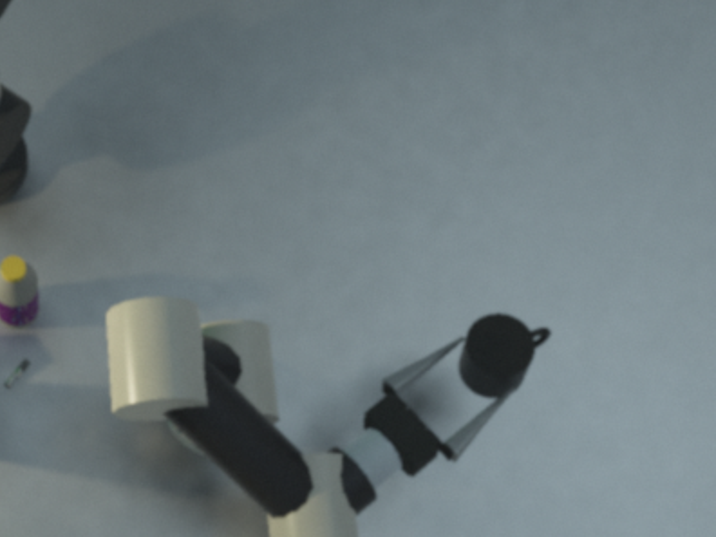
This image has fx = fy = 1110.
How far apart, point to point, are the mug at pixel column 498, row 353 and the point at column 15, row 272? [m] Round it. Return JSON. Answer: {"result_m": 0.6}
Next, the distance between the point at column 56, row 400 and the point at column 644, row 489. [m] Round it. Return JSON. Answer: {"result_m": 0.8}
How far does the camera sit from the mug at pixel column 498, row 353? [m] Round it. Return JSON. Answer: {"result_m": 1.4}
